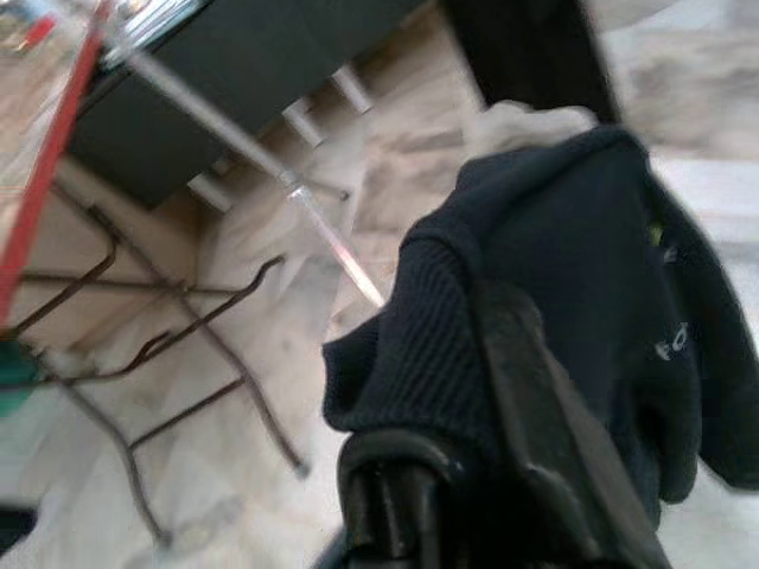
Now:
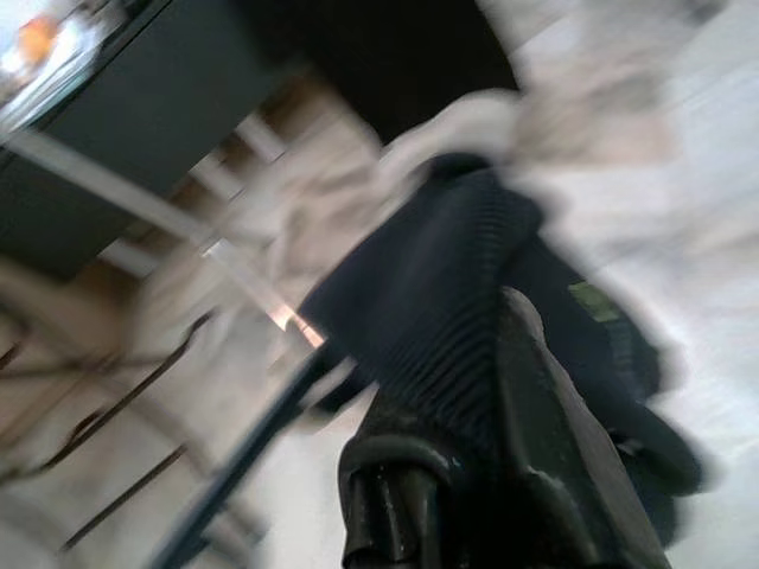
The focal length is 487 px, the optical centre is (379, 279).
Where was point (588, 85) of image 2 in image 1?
[725, 66]
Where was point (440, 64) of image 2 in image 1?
[561, 25]
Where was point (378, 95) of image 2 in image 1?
[487, 53]
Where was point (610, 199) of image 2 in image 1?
[727, 196]
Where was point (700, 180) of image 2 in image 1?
out of view
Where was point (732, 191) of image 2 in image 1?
out of view
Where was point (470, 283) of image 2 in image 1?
on the gripper
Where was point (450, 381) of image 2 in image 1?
on the gripper
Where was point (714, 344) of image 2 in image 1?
out of view
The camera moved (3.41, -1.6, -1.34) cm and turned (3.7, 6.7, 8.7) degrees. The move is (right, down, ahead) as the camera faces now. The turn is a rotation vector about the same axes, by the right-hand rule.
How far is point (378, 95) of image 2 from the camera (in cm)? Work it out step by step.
Match in image 1: (487, 53)
Lens distortion: small
Without the rotation = (487, 53) rotated by (-3.7, -6.7, -8.7) degrees = (395, 84)
Shift in x = 395 - 378 = 17 px
Pixels from centre = 395 - 379 = 16 px
Depth = (focal length * move right - pixels from centre * move ahead) / shift = (487 * 3.41 - 16 * (-1.34)) / 17 = (1660.67 - (-21.44)) / 17 = 1682.11 / 17 = 98.9 cm
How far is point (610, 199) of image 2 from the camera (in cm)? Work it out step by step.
Match in image 1: (727, 196)
Lens distortion: small
Without the rotation = (727, 196) rotated by (-3.7, -6.7, -8.7) degrees = (632, 189)
Shift in x = 632 - 610 = 22 px
Pixels from centre = 632 - 379 = 253 px
Depth = (focal length * move right - pixels from centre * move ahead) / shift = (487 * 3.41 - 253 * (-1.34)) / 22 = (1660.67 - (-339.02)) / 22 = 1999.69 / 22 = 90.9 cm
